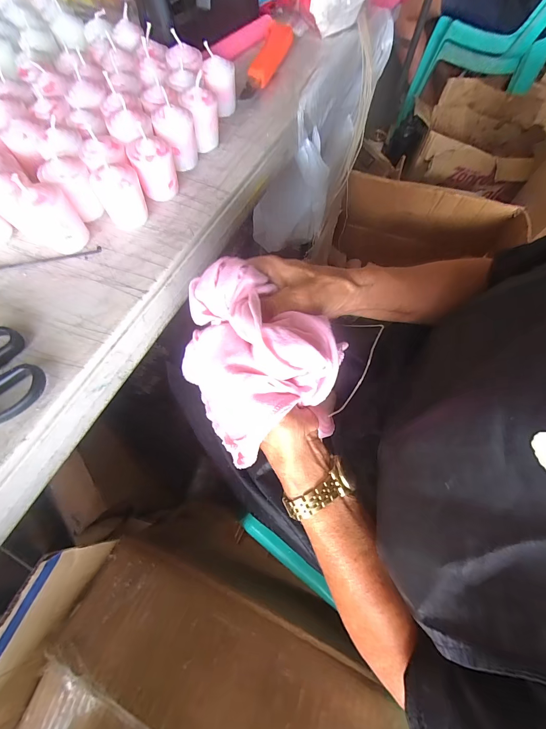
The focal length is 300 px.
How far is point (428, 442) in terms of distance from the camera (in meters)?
0.170

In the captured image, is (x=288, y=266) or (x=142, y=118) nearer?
(x=288, y=266)

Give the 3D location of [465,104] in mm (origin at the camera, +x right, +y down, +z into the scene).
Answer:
(701, -946, 1083)

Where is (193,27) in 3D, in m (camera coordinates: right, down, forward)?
(-0.099, -0.422, 0.372)

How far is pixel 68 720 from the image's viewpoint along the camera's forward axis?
307mm

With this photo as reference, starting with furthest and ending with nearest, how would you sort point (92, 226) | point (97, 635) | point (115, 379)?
point (97, 635), point (92, 226), point (115, 379)

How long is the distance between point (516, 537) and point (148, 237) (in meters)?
0.330

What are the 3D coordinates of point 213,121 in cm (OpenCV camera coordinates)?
(-6.1, -24.9, 30.5)

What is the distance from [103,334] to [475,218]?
68.9 centimetres

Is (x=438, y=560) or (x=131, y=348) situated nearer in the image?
(x=438, y=560)

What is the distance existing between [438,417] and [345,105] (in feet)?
1.921

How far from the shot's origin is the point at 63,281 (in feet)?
0.838

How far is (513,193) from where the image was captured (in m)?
1.029

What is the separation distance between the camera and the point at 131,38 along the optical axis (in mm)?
349

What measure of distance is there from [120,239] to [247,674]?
463mm

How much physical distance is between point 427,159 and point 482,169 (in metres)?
0.184

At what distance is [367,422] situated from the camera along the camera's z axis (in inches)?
12.59

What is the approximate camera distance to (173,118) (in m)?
0.278

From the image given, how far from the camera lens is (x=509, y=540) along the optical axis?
5.18 inches

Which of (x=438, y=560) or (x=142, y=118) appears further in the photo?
(x=142, y=118)

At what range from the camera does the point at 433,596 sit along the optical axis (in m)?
0.156

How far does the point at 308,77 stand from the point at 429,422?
454 millimetres

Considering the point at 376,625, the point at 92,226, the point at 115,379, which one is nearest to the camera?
the point at 376,625
